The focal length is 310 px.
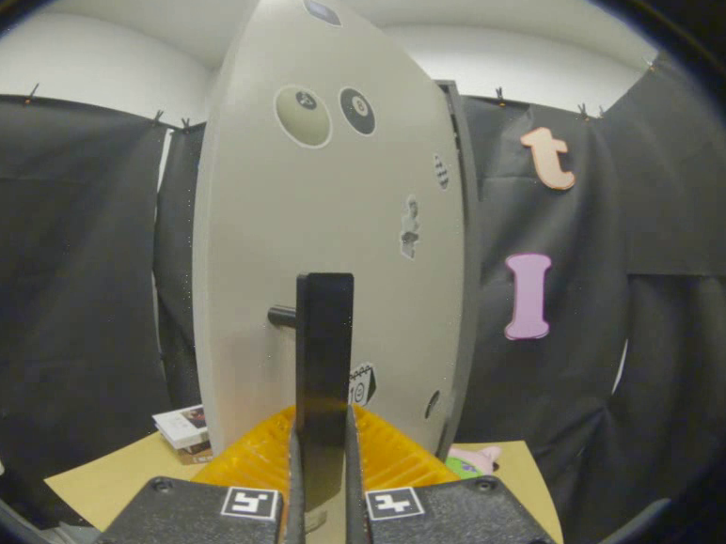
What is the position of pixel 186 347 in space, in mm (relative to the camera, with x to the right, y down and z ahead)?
(-693, 335, 1042)

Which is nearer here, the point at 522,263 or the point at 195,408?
the point at 195,408

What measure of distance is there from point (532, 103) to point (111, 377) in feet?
6.607

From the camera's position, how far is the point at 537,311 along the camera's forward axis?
863mm

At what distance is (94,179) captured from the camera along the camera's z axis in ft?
2.551

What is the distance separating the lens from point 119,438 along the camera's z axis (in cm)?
76.7

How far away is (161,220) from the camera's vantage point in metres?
1.079

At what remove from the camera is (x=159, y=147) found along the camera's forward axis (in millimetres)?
1052

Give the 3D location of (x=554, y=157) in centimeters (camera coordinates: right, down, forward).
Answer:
(68.0, -46.7, 85.2)

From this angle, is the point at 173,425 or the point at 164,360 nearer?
the point at 173,425

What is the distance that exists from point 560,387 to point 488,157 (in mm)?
907

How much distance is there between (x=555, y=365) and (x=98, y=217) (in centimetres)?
172.0

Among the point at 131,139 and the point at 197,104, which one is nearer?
the point at 131,139

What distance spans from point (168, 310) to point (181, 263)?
0.231 m

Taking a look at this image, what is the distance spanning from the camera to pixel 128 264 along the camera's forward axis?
93.8 centimetres

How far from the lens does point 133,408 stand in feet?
2.837

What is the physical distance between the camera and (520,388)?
2.834 feet

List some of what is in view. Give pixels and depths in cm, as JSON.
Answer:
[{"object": "tan board", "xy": [113, 487], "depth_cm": 36.5}, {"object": "small booklet", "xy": [183, 427], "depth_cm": 60.4}]
